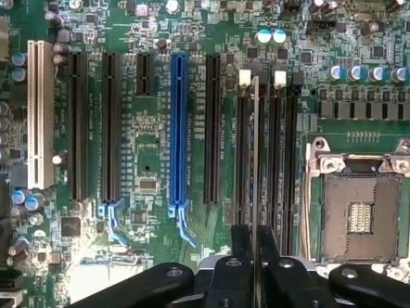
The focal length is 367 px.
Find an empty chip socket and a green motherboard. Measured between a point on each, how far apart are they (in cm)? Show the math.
Empty chip socket: pixel (362, 214), depth ≈ 23.2 cm
Green motherboard: pixel (149, 149), depth ≈ 22.7 cm
Gap across the image ≈ 14.1 cm
Depth gap = 23.2 - 22.7 = 0.5 cm
Straight-line distance = √(gap across the image² + depth gap²) = √(14.1² + 0.5²) = 14.1 cm
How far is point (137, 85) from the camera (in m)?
0.22
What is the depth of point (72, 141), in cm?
21.5
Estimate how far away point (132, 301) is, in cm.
8.6
